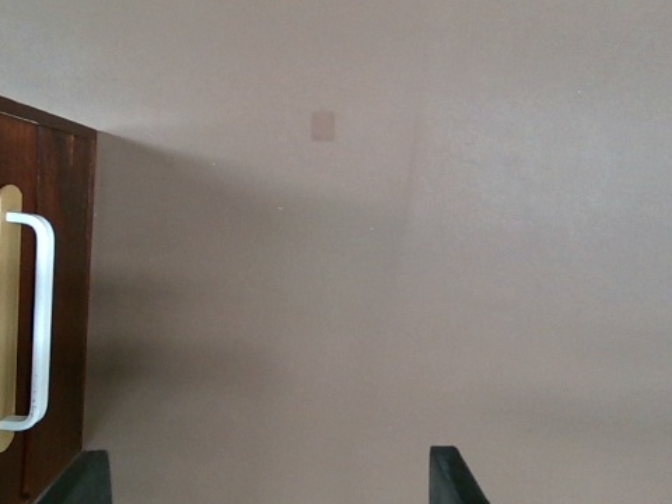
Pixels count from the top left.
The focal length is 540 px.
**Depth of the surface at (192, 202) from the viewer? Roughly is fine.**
22 in

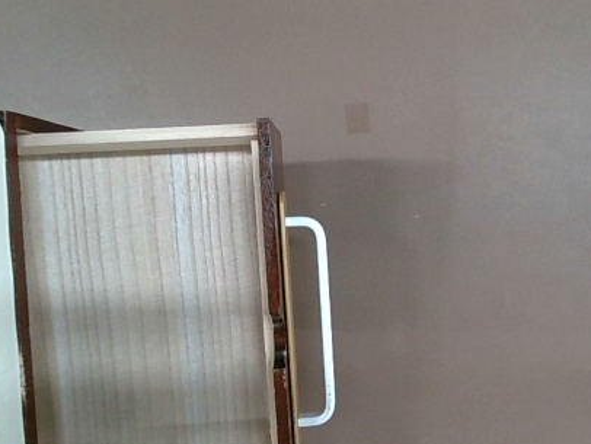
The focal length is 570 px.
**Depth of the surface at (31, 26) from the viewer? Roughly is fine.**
24 in

